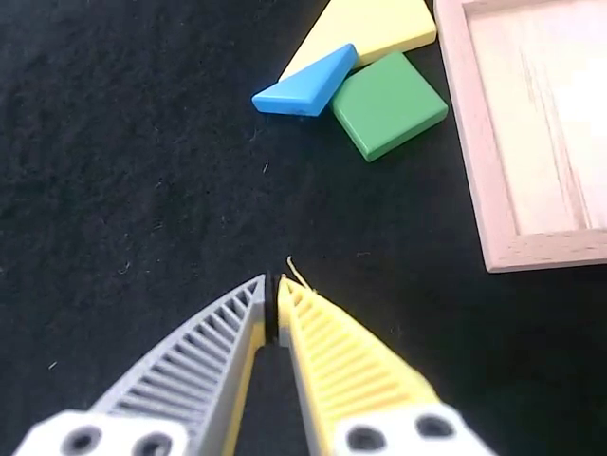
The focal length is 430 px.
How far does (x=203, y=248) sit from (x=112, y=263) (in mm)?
40

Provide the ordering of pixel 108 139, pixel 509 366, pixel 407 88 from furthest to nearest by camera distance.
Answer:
pixel 108 139
pixel 407 88
pixel 509 366

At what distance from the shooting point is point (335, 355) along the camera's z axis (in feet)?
0.322

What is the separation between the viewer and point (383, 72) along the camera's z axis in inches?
6.95

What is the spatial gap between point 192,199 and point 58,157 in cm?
7.4

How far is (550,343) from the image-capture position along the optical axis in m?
0.141

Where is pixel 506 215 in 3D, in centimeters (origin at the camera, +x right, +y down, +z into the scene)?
(7.3, -0.2, 14.8)

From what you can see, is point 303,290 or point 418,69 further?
point 418,69

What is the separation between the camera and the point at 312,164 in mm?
177

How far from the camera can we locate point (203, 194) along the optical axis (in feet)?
0.599

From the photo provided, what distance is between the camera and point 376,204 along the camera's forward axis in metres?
0.166

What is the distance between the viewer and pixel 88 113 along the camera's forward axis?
20.9 centimetres

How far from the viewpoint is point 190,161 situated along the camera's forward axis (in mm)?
189

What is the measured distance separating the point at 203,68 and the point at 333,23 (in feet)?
0.208

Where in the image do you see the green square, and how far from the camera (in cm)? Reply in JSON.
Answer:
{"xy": [389, 104], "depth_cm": 17.1}

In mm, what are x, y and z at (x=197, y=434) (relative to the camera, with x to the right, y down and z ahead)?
(-16, 36, 74)

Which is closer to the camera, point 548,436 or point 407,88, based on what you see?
point 548,436

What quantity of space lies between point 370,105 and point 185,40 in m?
0.101
